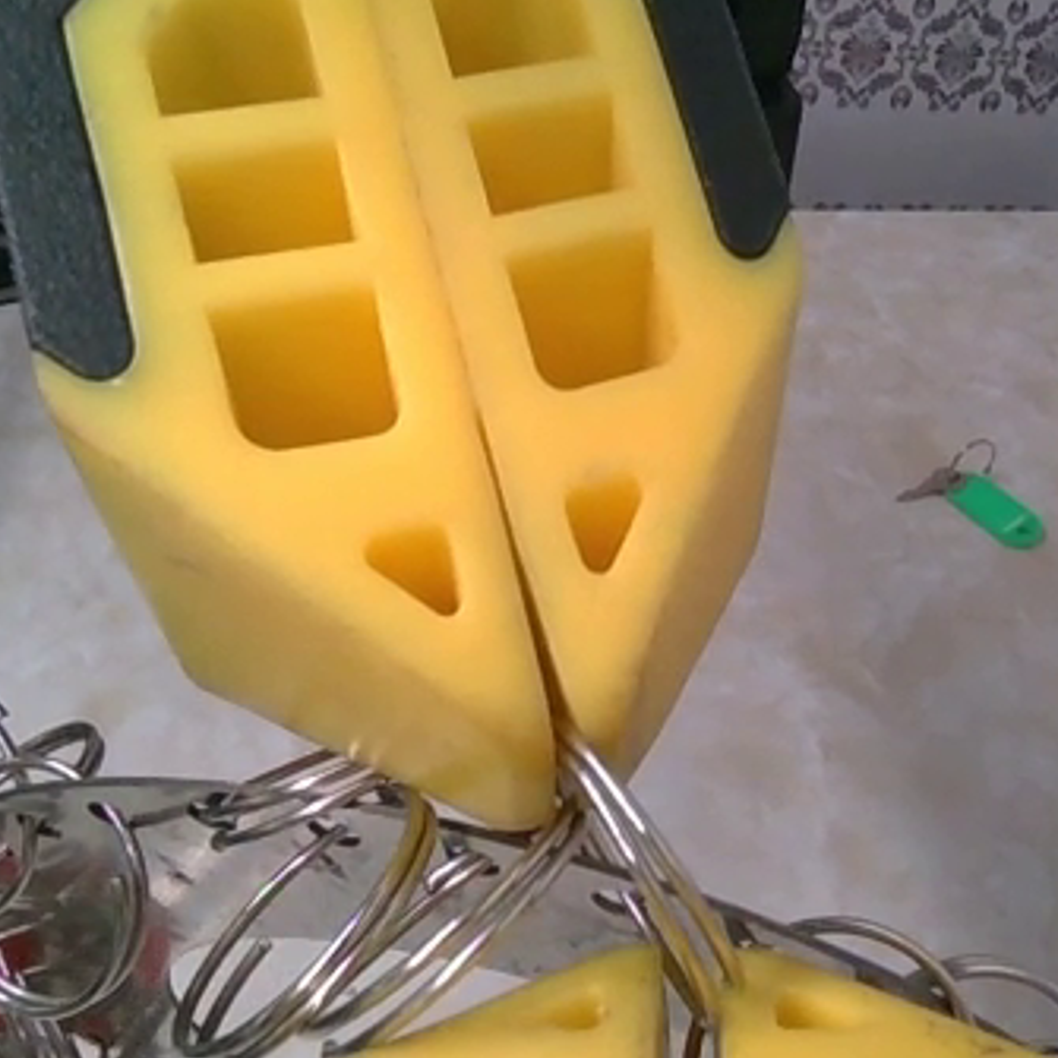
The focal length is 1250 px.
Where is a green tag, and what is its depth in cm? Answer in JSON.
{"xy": [980, 497], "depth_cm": 54.1}
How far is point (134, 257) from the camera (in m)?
0.077
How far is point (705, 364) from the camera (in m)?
0.083
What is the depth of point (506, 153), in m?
0.087
